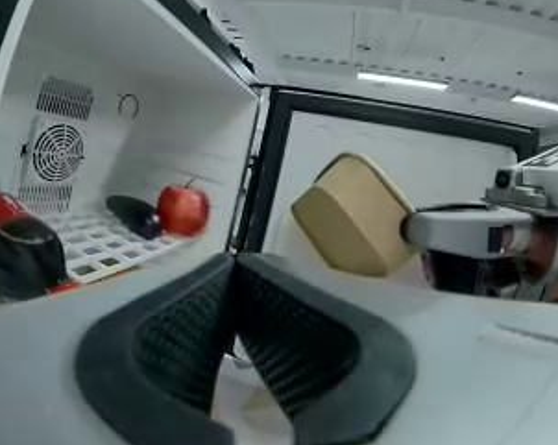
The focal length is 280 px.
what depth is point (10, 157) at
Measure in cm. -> That's 23.7 cm.
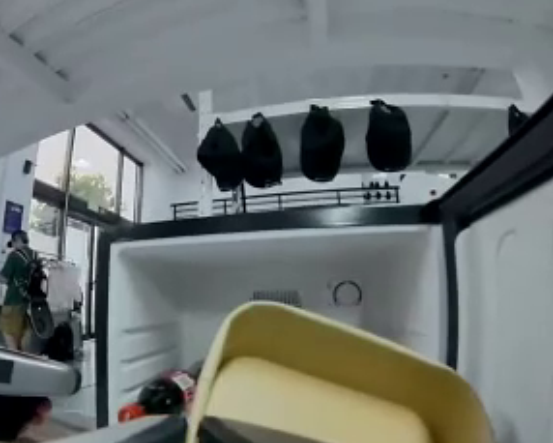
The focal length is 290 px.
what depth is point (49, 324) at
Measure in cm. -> That's 234.7 cm.
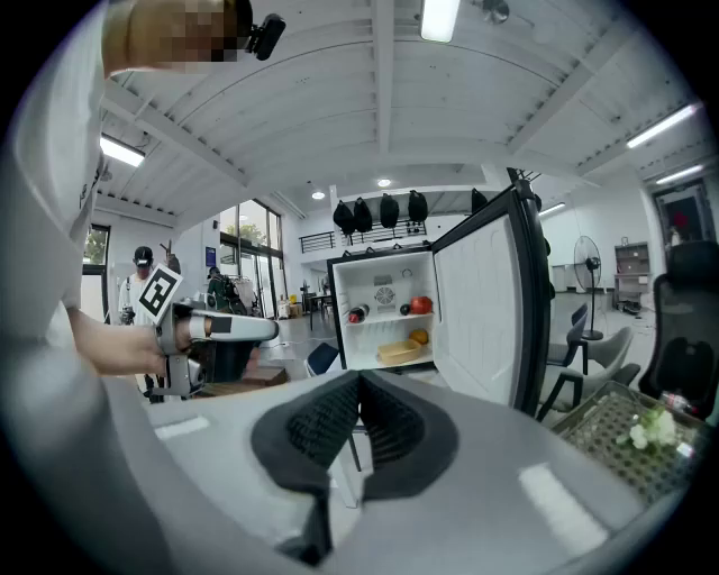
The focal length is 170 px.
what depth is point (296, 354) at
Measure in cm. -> That's 248.8 cm.
